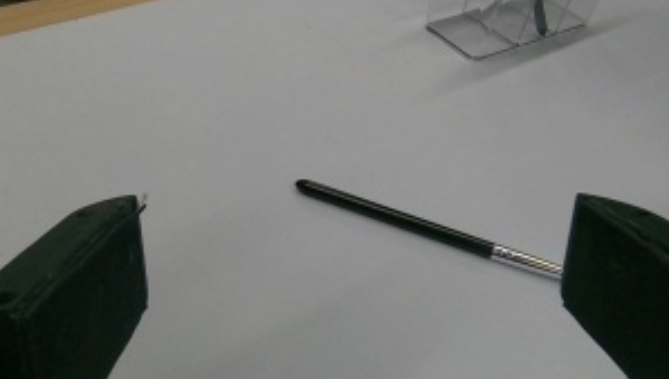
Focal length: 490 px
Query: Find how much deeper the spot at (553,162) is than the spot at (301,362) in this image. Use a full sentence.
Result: The depth offset of the spot at (553,162) relative to the spot at (301,362) is 9.3 centimeters.
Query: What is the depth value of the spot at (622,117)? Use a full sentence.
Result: From the lens, the spot at (622,117) is about 32.0 centimeters away.
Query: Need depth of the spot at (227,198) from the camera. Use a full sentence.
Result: Measured from the camera, the spot at (227,198) is 24.9 centimeters away.
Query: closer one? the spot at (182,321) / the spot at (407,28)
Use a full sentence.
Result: Of the spot at (182,321) and the spot at (407,28), the camera is closer to the spot at (182,321).
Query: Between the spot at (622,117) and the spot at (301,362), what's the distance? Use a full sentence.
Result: The segment joining the spot at (622,117) and the spot at (301,362) has a length of 26.0 centimeters.
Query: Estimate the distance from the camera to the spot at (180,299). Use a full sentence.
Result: From the viewpoint of this photo, the spot at (180,299) is 20.8 centimeters away.
